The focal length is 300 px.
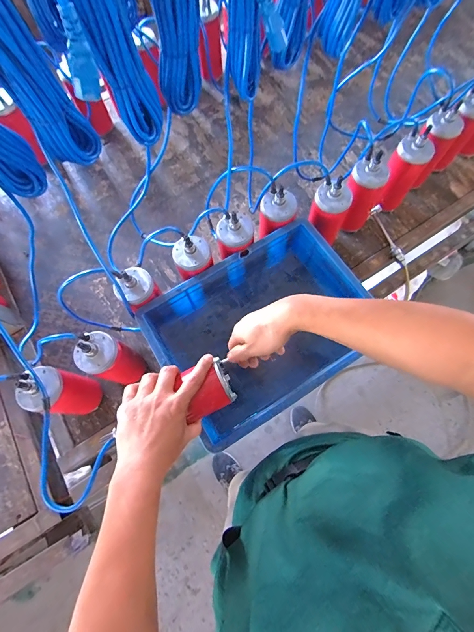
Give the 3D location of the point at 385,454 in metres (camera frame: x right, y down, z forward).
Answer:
(0.178, 0.167, 0.358)

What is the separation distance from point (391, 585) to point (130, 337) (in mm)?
631

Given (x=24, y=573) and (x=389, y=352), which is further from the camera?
(x=24, y=573)

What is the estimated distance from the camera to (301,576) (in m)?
0.253

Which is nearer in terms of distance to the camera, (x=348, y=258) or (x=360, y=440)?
(x=360, y=440)

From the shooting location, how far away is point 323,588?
0.753ft

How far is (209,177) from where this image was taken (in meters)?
0.846

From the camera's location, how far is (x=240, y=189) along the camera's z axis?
32.61 inches

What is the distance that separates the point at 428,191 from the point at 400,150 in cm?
23.0

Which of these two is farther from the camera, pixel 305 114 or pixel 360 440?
pixel 305 114

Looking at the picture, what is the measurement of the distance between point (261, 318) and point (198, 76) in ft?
1.196

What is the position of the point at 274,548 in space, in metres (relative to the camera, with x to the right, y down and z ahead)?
(0.038, 0.236, 0.303)

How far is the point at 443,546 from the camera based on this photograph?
20.0 centimetres

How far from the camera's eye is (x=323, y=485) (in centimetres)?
35.9

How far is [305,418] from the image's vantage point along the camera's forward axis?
1336mm

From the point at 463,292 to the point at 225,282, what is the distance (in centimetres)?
147.2

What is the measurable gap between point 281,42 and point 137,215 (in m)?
0.571

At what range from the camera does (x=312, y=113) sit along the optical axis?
2.921ft

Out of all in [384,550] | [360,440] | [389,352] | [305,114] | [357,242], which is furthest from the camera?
[305,114]

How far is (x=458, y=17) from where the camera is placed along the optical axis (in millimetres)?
990

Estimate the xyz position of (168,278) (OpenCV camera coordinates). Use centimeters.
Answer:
(-17.3, -9.4, 74.9)

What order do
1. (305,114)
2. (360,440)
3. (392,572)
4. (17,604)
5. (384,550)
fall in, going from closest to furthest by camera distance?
(392,572) → (384,550) → (360,440) → (305,114) → (17,604)

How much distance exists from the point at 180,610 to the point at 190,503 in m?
0.351
